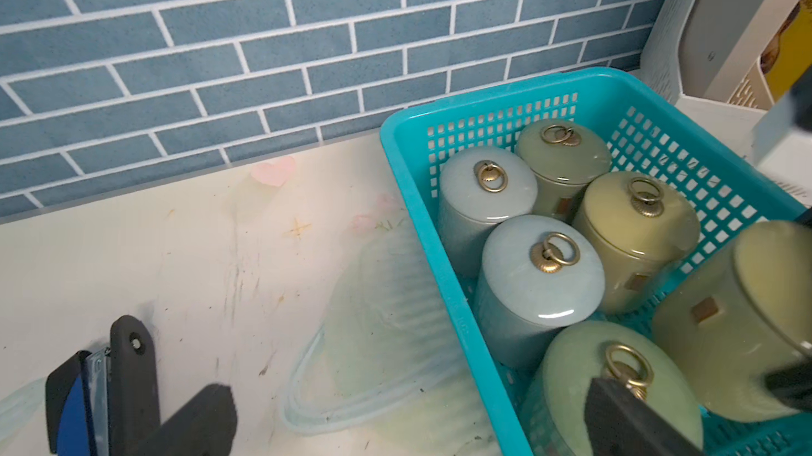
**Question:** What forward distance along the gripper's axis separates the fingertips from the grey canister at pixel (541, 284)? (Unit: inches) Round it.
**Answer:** 5 in

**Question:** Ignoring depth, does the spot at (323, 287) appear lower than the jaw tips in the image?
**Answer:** No

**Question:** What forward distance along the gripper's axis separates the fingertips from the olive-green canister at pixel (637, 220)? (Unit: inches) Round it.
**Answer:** 6 in

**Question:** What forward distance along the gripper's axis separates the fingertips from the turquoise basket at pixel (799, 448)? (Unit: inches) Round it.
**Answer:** 3 in

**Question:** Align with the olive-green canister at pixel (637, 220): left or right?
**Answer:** Right

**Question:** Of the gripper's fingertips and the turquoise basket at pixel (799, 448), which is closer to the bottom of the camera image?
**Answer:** The turquoise basket at pixel (799, 448)

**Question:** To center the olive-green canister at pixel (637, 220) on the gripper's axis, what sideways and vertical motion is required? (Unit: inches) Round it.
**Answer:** Right: 6 in, down: 2 in

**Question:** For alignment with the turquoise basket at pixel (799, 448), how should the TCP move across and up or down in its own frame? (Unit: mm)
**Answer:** Right: 260 mm, down: 173 mm

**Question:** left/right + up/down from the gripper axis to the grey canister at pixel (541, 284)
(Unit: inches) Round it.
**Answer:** Right: 3 in, down: 3 in

